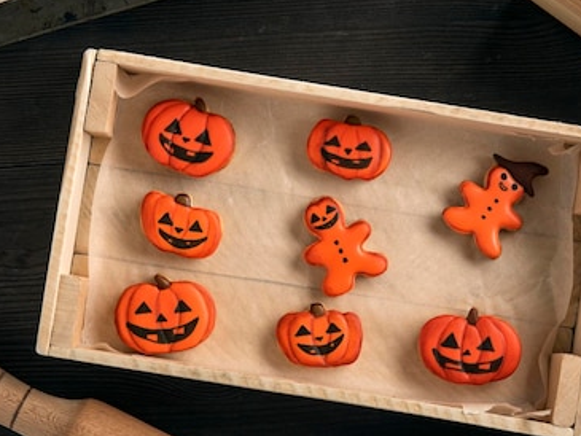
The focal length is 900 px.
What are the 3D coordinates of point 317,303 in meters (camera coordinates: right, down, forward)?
(0.02, 0.07, 0.72)

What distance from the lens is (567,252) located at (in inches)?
27.9

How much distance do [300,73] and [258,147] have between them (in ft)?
0.31

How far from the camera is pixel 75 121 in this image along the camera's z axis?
26.3 inches

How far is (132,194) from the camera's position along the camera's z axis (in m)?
0.74

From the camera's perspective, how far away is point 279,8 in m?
0.79

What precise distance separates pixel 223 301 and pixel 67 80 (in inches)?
9.6

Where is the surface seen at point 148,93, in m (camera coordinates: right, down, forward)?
(-0.11, -0.10, 0.73)

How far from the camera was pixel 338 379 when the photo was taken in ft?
2.36

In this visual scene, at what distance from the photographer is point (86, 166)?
2.33 feet

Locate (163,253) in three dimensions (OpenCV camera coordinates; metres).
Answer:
(-0.10, 0.03, 0.73)

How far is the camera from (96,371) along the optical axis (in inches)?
31.1

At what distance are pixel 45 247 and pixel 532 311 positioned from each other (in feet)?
1.37

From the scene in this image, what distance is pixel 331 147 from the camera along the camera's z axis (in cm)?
71

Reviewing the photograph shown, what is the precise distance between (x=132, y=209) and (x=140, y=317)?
0.09m

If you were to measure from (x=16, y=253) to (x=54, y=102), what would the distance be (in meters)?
0.14

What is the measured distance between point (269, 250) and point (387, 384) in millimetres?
143

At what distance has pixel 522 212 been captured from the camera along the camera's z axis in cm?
73
